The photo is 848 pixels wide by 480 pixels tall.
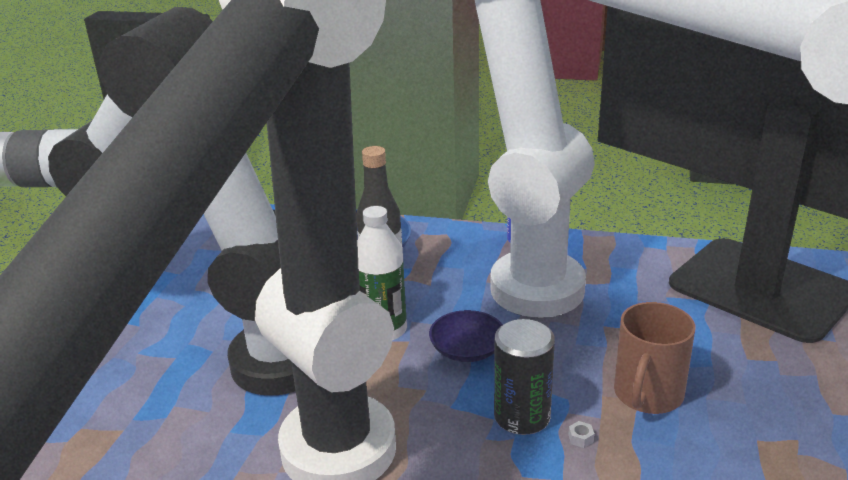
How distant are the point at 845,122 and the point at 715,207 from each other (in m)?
1.84

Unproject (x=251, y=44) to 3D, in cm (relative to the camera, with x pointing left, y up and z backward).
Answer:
(12.4, 14.1, -61.2)

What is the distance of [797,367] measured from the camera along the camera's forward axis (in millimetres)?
1059

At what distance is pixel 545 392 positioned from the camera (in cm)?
94.9

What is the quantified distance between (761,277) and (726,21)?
17.22 inches

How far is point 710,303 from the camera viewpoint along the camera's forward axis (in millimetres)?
1173

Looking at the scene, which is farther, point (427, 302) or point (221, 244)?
point (427, 302)

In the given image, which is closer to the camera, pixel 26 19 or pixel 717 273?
pixel 717 273

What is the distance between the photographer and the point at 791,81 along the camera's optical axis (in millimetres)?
1053

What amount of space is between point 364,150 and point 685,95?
0.45m

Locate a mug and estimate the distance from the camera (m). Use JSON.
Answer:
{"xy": [653, 361], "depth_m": 0.959}

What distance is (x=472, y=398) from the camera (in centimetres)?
103.2

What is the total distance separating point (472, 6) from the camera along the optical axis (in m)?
2.65

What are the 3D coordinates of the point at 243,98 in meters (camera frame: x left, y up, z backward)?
(0.126, 0.099, -0.593)

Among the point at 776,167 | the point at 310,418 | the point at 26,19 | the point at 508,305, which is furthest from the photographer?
the point at 26,19

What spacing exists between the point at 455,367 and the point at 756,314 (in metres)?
0.41

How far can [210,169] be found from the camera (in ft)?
1.85

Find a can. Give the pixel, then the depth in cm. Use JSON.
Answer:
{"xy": [523, 376], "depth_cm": 92.6}

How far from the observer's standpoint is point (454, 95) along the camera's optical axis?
248.4 centimetres
